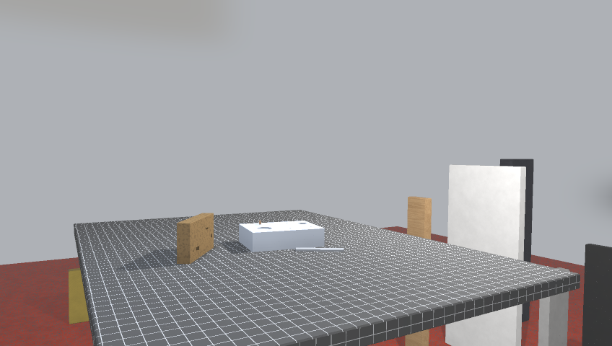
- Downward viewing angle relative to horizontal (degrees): 2°
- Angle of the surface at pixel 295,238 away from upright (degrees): 0°
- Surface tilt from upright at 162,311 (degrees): 90°
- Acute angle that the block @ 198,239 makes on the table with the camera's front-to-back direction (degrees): 5°
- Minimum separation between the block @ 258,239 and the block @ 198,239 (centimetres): 7.5 centimetres
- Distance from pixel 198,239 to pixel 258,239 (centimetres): 13.9 centimetres
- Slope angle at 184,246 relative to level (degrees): 90°
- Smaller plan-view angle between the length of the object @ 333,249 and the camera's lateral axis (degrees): 1°
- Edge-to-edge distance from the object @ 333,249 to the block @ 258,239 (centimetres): 0.7 centimetres
